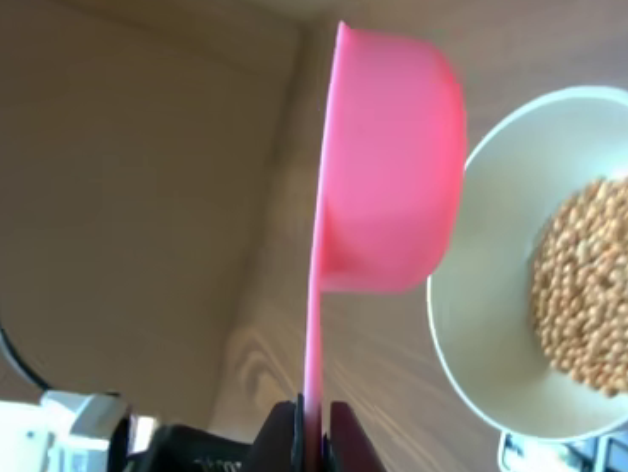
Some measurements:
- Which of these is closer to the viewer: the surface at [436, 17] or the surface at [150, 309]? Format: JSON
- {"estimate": "surface at [436, 17]"}
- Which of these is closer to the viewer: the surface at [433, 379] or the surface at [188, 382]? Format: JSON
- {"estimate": "surface at [433, 379]"}
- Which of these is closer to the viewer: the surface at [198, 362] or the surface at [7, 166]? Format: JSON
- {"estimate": "surface at [7, 166]"}
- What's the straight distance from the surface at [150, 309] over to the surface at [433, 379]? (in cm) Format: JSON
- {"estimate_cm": 64.5}
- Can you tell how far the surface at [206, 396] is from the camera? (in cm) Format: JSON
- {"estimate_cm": 105.2}
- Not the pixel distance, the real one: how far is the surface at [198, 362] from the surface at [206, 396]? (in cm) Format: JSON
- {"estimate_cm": 7.2}
